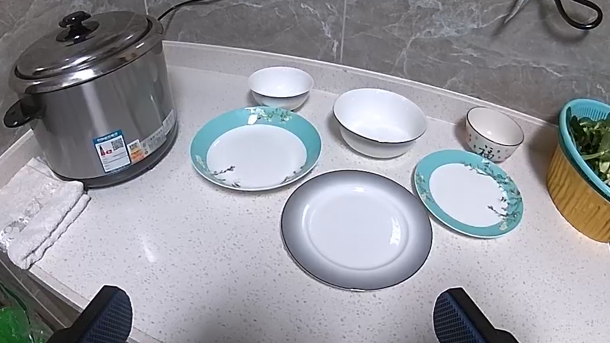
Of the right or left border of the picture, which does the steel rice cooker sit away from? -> right
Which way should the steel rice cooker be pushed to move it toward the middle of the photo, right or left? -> right
